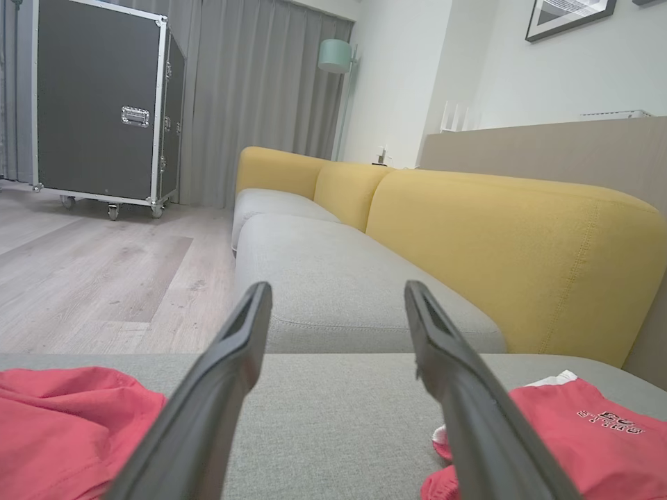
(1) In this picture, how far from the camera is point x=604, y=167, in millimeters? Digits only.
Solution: 942
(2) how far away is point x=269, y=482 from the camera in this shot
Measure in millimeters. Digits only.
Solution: 229
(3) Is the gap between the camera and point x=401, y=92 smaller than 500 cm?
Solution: Yes
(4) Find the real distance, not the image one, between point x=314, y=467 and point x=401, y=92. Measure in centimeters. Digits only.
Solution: 232.1
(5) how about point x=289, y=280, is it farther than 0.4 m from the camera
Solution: Yes
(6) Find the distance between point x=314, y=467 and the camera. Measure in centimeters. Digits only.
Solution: 24.8
